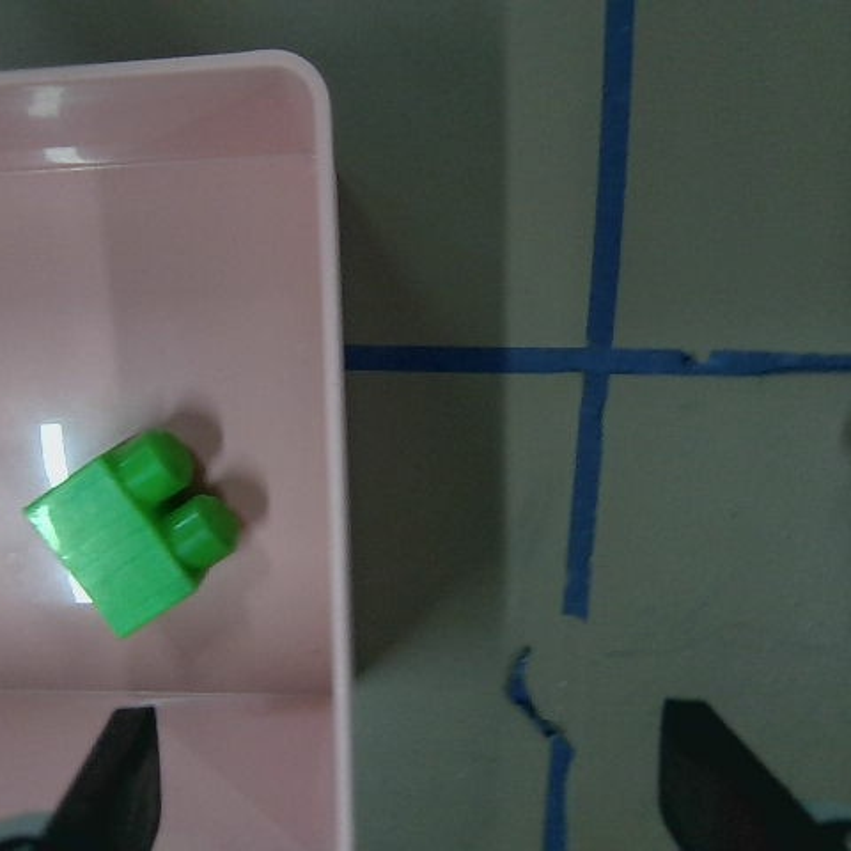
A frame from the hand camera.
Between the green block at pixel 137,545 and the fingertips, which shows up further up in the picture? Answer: The green block at pixel 137,545.
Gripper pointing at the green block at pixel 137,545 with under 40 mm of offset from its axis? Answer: No.
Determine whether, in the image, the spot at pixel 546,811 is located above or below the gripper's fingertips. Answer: Below.
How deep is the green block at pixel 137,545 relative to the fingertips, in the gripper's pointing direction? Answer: 149 mm.
